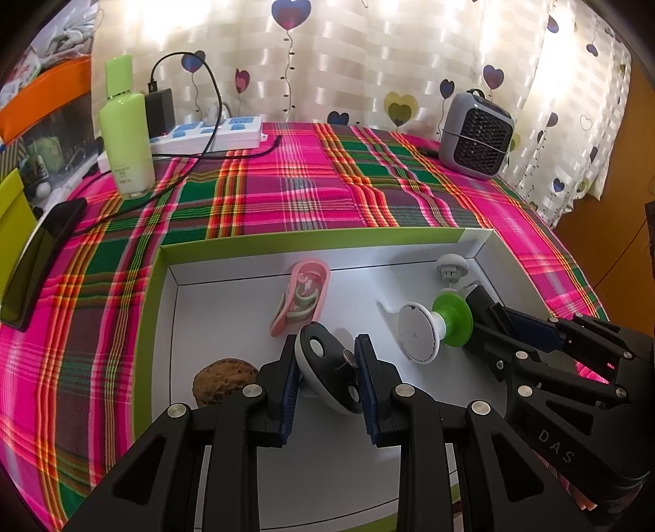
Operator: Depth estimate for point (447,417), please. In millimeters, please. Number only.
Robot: 66
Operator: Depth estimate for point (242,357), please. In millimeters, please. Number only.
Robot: 121
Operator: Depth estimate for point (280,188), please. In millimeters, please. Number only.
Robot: 223
